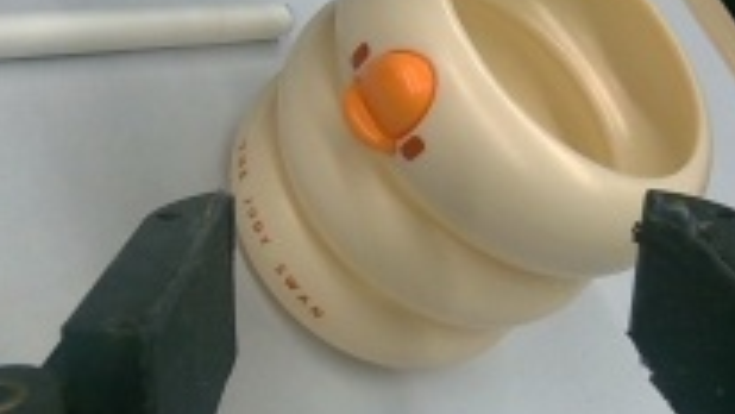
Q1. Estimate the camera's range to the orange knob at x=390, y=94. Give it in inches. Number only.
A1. 5.9

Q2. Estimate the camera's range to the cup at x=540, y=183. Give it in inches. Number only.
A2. 5.8

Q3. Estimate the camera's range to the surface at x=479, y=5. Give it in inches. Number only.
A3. 8.4

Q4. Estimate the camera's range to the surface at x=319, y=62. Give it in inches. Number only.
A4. 7.2

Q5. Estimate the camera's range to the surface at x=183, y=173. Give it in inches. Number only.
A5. 8.7

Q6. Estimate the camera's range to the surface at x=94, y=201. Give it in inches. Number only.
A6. 8.0

